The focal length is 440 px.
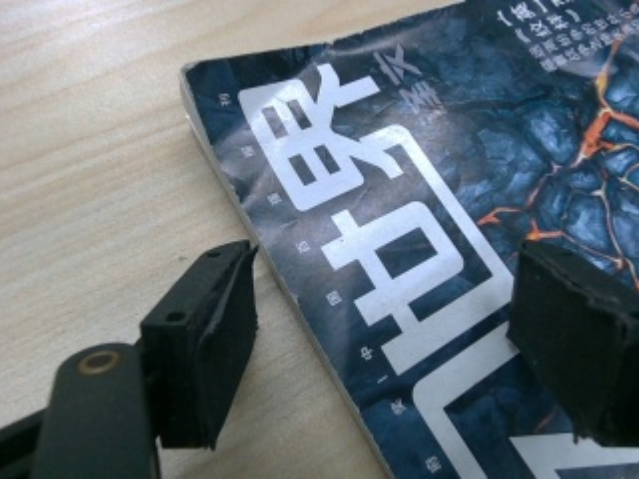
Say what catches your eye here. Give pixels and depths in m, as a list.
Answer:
- magazine [526, 200]: 0.105 m

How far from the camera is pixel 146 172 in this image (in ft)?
0.405

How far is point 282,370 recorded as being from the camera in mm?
105

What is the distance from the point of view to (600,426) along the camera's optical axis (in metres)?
0.064

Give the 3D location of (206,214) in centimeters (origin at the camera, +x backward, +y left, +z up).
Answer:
(-11.9, 3.0, 0.7)

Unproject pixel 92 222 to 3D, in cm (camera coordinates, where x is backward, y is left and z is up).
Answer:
(-11.6, 5.8, 0.4)

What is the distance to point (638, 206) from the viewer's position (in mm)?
108

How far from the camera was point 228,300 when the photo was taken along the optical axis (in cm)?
7.6

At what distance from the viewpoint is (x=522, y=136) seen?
115 millimetres

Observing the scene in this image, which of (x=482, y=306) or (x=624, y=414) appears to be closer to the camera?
(x=624, y=414)

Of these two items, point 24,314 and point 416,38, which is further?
point 416,38

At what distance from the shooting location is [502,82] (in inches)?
4.92

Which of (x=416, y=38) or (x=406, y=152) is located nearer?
(x=406, y=152)

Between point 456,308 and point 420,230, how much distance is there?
19mm

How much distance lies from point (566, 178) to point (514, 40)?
0.179ft

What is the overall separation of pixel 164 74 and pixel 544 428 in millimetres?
140

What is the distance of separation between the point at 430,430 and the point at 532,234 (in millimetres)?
51

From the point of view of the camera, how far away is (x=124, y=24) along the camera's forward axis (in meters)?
0.145
